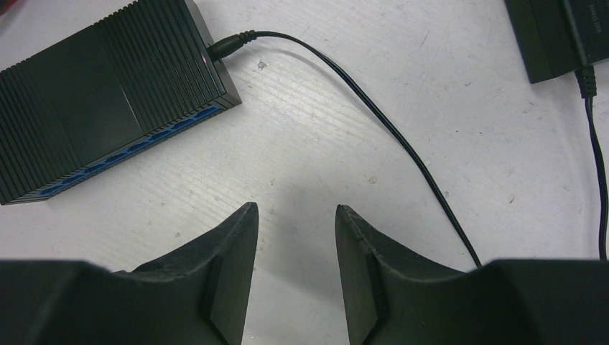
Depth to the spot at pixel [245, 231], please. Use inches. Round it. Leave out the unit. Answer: 4
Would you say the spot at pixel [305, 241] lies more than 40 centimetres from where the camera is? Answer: No
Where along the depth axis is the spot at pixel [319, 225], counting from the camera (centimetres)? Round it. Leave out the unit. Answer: 19
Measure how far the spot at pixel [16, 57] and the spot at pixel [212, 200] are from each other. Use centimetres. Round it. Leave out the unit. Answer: 15
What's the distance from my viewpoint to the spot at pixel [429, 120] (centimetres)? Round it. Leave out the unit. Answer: 18
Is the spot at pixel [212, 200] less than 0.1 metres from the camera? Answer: No
